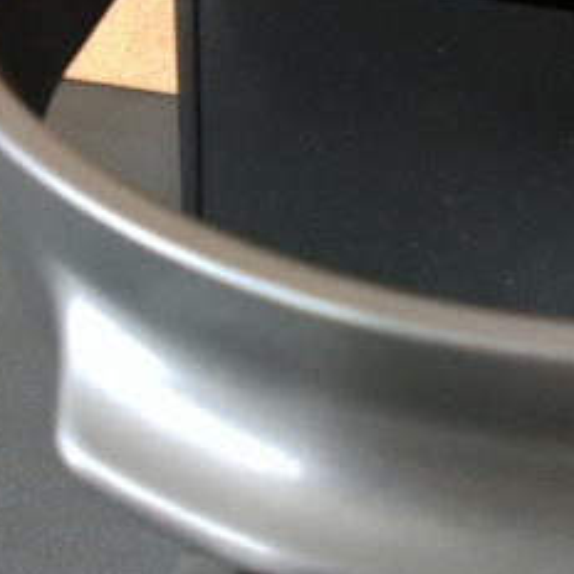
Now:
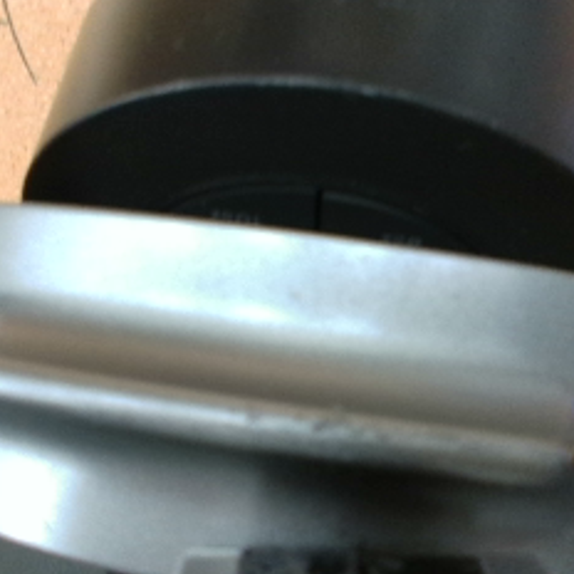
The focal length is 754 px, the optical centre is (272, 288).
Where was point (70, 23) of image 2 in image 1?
out of view
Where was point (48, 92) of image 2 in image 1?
out of view
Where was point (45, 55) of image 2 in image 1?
out of view
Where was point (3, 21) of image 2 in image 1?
out of view
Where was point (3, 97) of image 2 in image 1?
out of view
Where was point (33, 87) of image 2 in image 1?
out of view
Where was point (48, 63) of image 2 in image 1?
out of view
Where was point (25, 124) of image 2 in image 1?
out of view
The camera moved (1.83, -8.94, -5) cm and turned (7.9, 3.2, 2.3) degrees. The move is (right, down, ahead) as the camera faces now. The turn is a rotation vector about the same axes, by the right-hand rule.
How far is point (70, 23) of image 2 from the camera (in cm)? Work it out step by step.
Match in image 1: out of view, so can't triangulate
Depth ≈ 46.7 cm
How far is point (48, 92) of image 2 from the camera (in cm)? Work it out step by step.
Match in image 1: out of view, so can't triangulate
Depth ≈ 49.7 cm
